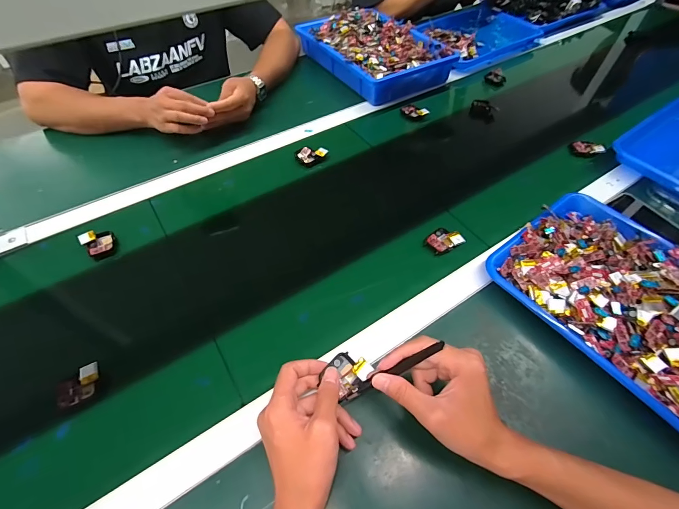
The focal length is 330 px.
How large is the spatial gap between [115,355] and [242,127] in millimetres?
584

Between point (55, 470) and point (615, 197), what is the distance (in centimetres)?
85.7

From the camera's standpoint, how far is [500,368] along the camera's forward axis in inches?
15.54

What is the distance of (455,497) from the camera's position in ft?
1.071

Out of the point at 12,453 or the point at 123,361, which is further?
the point at 123,361

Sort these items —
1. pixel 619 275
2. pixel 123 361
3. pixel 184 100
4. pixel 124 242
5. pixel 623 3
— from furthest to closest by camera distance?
pixel 623 3 > pixel 123 361 > pixel 184 100 > pixel 124 242 > pixel 619 275

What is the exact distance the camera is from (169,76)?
0.809m

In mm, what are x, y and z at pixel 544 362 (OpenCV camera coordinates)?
(248, 130, 400)

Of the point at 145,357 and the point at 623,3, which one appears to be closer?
the point at 145,357

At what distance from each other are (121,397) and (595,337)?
574 millimetres

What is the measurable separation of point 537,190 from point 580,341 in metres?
0.275

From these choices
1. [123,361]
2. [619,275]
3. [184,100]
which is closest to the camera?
[619,275]

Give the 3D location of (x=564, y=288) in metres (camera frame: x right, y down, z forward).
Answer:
(0.288, 0.043, 0.423)

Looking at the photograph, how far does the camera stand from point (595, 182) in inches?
23.29

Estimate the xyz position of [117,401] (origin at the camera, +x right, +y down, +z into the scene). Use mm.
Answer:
(-257, 169, 382)

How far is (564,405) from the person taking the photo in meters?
0.376

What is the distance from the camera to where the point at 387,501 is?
12.75 inches

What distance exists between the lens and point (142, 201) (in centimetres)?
56.1

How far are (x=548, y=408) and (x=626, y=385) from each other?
84 millimetres

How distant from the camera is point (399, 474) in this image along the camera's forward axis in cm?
33.6

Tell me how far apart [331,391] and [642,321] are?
0.383 meters

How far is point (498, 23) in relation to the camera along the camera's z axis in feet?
3.163

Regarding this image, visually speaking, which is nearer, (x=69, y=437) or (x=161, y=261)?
(x=69, y=437)
